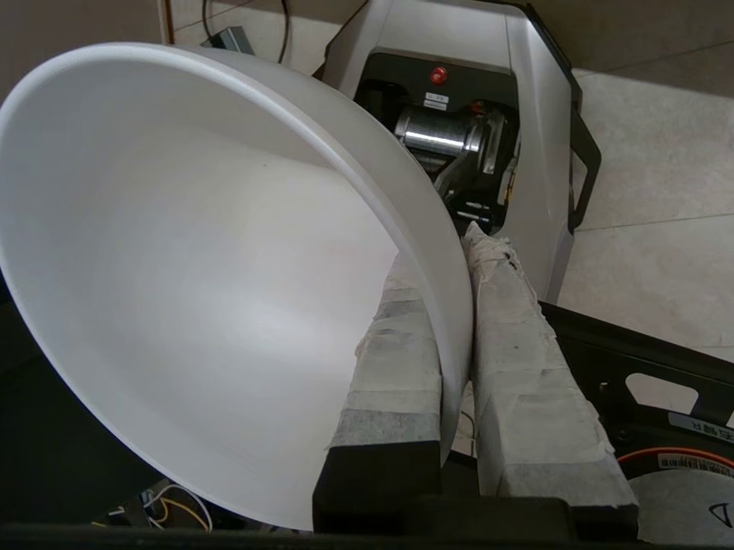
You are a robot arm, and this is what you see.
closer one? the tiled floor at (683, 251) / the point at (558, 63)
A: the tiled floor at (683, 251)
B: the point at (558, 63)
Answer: B
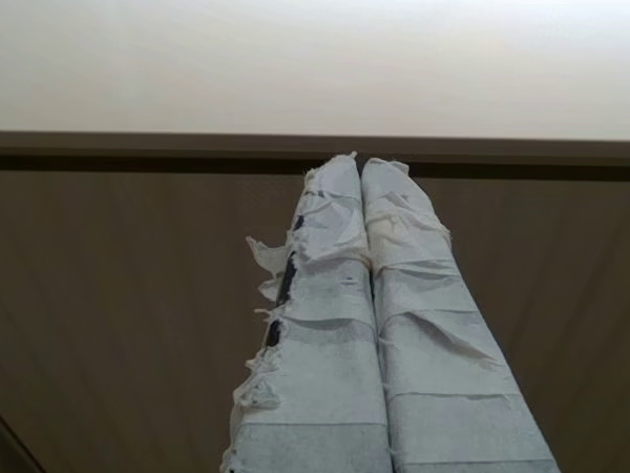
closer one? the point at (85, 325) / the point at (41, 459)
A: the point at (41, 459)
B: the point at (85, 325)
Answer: B
